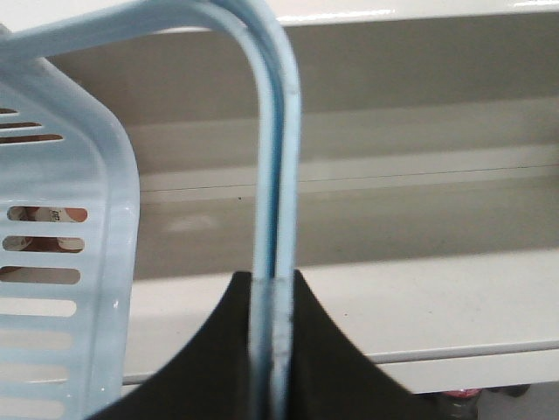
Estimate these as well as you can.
Q1. How far is pixel (148, 341) from me, looking through this camera?
A1. Roughly 15.7 inches from the viewpoint.

Q2. How far is pixel (387, 182) from me, looking through this camera?
A2. Roughly 25.0 inches from the viewpoint.

Q3. How far is pixel (396, 388) from me, looking through this camera?
A3. Roughly 2.5 inches from the viewpoint.

Q4. How far is pixel (51, 134) from me, looking through this camera?
A4. Roughly 7.9 inches from the viewpoint.

Q5. How far is pixel (44, 181) from me, looking through this camera?
A5. Roughly 8.8 inches from the viewpoint.

Q6. How far is pixel (170, 153) from me, looking through this camera?
A6. Roughly 23.6 inches from the viewpoint.

Q7. How far from pixel (533, 157) is pixel (387, 182)?
A7. About 8.8 inches, straight-line.

